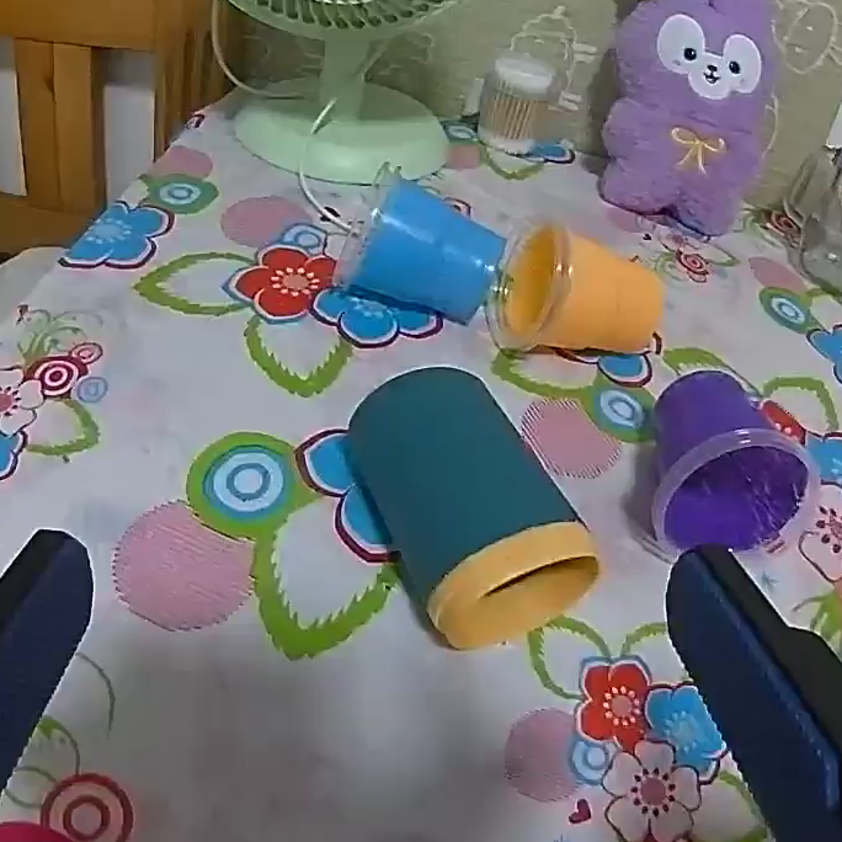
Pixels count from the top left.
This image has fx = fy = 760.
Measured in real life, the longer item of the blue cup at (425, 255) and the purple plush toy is the purple plush toy.
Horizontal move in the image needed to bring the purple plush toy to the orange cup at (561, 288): left.
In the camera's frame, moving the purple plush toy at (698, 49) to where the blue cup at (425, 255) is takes 229 mm to the left, 181 mm down and 127 mm back.
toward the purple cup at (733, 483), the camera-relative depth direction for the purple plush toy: closer
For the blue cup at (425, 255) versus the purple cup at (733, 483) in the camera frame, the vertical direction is up.
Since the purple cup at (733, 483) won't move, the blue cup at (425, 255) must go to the right in the image to meet it.
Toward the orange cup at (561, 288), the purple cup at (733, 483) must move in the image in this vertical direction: up.
